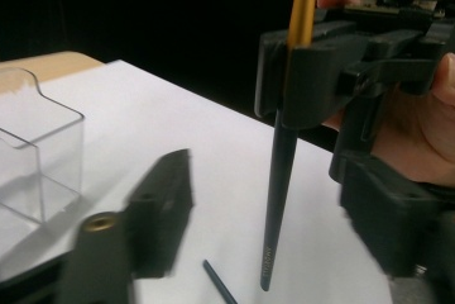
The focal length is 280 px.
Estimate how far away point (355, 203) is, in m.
0.085
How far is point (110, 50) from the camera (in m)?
1.054
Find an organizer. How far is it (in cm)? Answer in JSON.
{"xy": [27, 128], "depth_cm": 22.2}
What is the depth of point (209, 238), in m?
0.261
